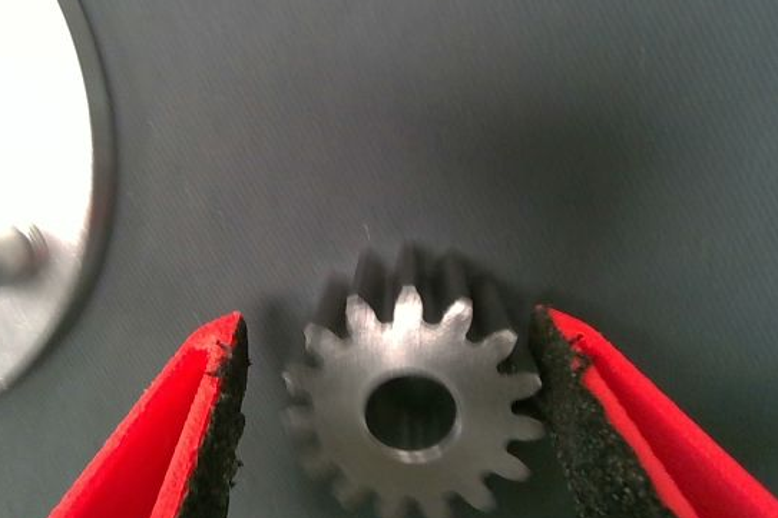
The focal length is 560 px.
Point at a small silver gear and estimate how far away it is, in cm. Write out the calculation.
Position in the image: (378, 352)
Opposite edges: (286, 409), (511, 402)
Apparent size = sqrt((511 - 286)**2 + (409 - 402)**2) = 225 px
Actual size ~ 3.6 cm
Distance from the camera = focal length * actual size / apparent size = 560 * 3.6 / 225 = 9.0 cm
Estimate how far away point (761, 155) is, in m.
0.095
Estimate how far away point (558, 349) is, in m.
0.086
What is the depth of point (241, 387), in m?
0.091
